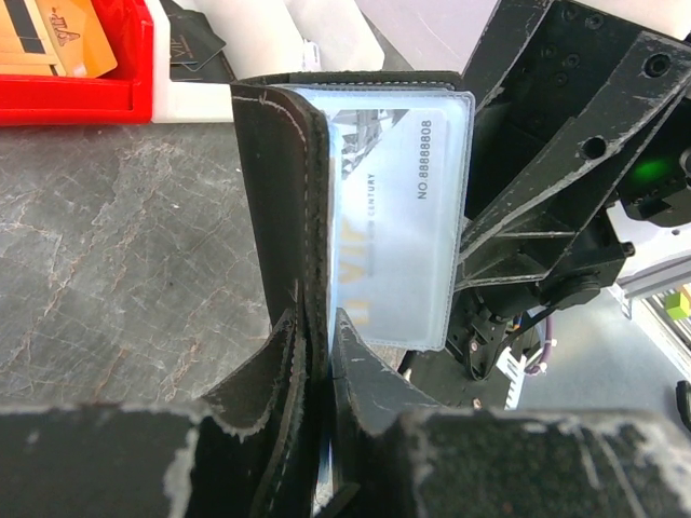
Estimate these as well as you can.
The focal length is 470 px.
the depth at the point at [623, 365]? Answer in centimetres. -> 65.7
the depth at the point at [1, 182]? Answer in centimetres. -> 27.3
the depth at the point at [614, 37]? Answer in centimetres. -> 18.0
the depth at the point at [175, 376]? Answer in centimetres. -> 28.9
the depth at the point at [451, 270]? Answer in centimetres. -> 15.2
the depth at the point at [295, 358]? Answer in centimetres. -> 9.9
